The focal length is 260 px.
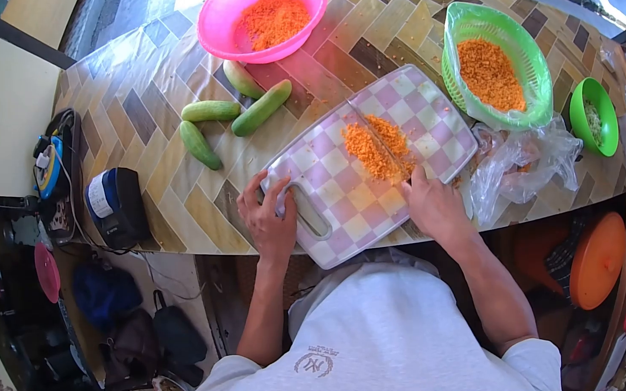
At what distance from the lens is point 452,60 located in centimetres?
30.2

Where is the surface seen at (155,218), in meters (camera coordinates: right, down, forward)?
(-0.329, 0.053, 0.477)

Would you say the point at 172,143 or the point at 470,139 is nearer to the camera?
the point at 470,139

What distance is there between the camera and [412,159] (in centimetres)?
41.3

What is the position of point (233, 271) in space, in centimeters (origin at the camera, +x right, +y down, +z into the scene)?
(-27.3, 26.5, 85.2)

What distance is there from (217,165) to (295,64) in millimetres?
240

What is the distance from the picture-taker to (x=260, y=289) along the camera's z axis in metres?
0.406

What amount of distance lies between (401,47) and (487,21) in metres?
0.188

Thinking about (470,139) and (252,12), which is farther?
(252,12)

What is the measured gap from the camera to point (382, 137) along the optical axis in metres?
0.418

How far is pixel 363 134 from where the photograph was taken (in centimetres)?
42.2

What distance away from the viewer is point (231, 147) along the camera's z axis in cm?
46.1

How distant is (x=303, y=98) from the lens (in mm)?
448

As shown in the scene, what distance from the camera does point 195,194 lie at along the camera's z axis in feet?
1.544

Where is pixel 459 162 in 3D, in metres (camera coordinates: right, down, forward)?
(0.253, -0.053, 0.400)

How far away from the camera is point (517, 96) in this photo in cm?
34.9

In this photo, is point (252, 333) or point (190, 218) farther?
point (190, 218)

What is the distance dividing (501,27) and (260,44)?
479 millimetres

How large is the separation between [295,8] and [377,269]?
544 millimetres

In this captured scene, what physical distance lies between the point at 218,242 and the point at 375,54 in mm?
464

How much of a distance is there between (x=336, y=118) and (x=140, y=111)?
0.453 meters
